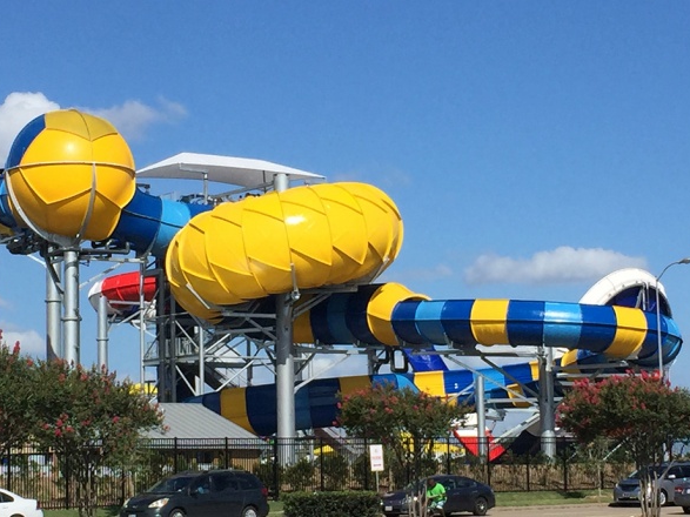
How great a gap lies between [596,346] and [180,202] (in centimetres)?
2040

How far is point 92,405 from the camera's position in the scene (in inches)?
1447

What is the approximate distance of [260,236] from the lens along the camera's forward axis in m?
53.7

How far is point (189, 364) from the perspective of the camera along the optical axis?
72.4 metres

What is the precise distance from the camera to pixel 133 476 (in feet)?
140

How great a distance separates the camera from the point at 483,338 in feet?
189

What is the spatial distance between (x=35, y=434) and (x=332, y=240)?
20885mm

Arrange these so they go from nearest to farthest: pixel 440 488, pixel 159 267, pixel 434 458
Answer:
pixel 440 488
pixel 434 458
pixel 159 267

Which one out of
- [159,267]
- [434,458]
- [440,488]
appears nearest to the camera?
[440,488]

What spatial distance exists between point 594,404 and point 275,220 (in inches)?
625

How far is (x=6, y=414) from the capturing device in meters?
29.8

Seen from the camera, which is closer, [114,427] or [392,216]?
[114,427]

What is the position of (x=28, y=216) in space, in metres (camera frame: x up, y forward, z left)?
(1.74, 55.18, 13.22)

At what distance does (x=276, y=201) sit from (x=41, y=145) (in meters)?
9.84

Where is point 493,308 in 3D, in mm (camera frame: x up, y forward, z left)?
(-2152, 56787, -6380)

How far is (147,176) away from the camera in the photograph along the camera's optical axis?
69.6m

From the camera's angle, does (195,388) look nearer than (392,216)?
No

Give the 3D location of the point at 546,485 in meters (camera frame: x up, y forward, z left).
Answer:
(-9.64, 55.84, -8.52)

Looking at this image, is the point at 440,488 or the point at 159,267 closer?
the point at 440,488

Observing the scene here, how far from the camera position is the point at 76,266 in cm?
5783

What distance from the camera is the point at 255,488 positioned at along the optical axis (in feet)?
123

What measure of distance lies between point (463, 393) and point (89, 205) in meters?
22.0

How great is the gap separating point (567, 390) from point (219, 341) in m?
17.2
